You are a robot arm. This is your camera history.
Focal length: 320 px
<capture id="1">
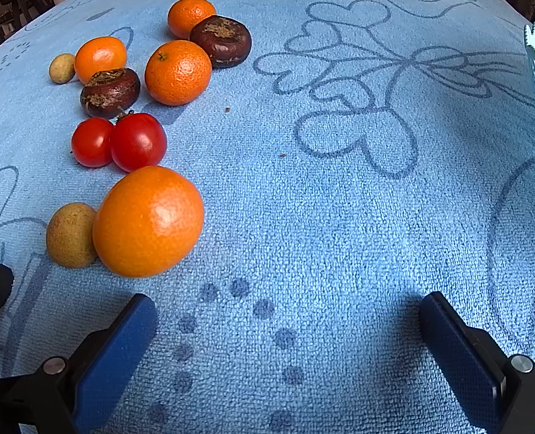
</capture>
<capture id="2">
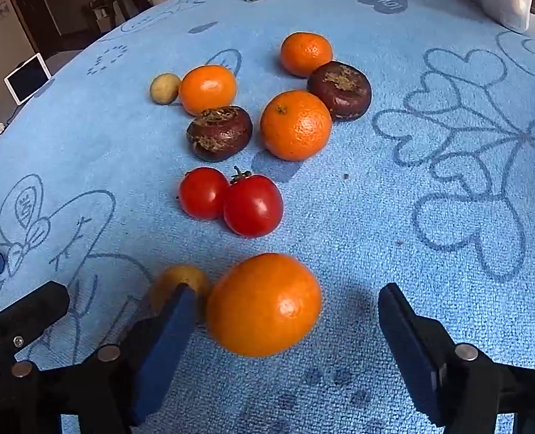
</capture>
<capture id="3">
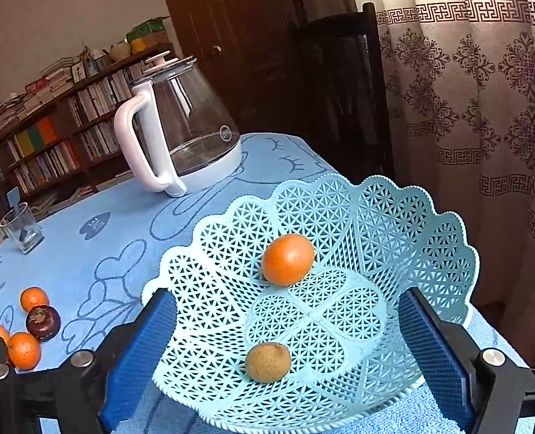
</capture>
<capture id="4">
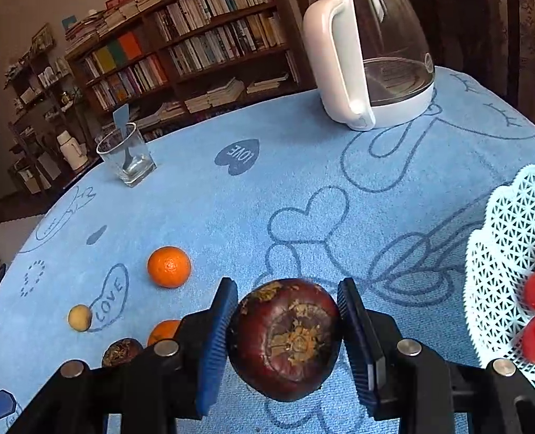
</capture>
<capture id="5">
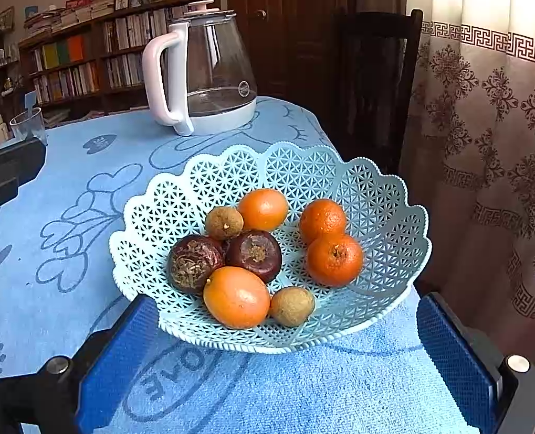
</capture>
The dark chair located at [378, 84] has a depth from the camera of 1.130 m.
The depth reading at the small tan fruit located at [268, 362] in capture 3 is 0.175 m.
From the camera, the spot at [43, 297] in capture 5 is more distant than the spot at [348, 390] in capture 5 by 0.067 m.
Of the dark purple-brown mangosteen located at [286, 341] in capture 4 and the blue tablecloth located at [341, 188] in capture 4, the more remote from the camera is the blue tablecloth.
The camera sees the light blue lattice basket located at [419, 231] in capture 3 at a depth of 0.212 m.
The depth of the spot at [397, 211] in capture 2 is 0.148 m.
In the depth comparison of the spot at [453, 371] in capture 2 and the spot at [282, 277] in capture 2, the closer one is the spot at [453, 371] in capture 2.
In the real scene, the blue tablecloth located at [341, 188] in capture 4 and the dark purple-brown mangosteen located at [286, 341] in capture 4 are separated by 0.212 m, point to point.
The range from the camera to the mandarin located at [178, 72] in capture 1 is 0.157 m.
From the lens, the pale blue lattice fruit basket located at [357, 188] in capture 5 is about 0.268 m away.
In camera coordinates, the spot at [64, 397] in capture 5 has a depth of 0.055 m.
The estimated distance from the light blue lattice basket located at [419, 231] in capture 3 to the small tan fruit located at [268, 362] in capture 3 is 0.137 m.
